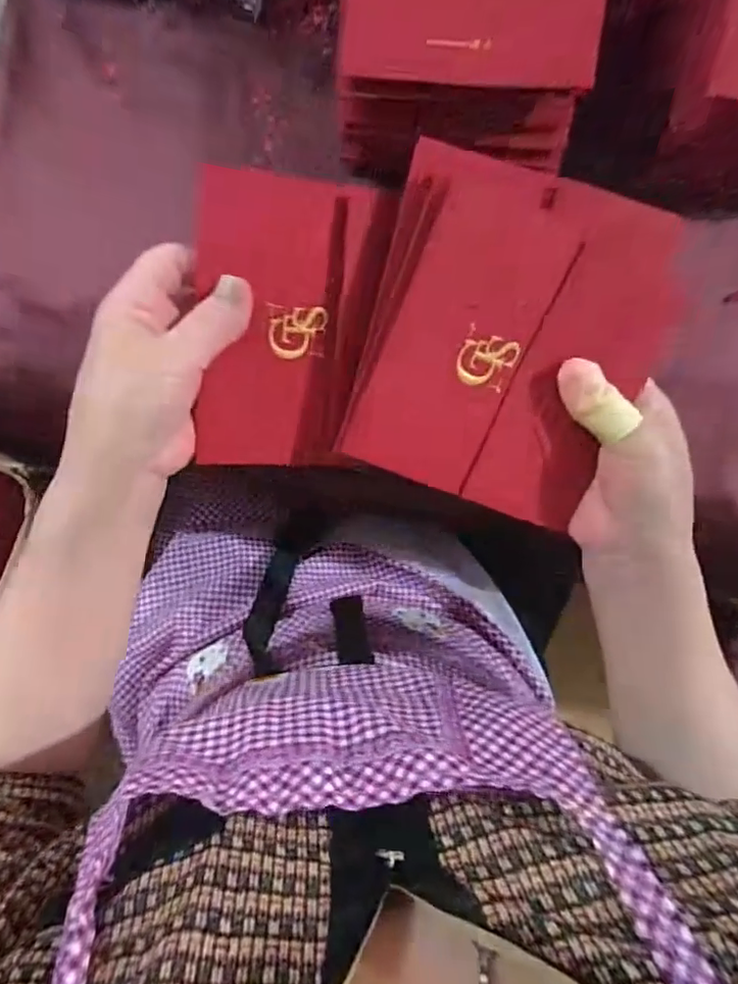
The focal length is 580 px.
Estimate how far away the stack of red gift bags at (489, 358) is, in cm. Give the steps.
Edge pixels: (560, 176), (466, 500)
Physical span: about 17.5 cm
Span in the image = sqrt((560 - 466)^2 + (500 - 176)^2) = 337 px
Distance from the camera = focal length * physical span / span in the image = 580 * 17.5 / 337 = 30.1 cm
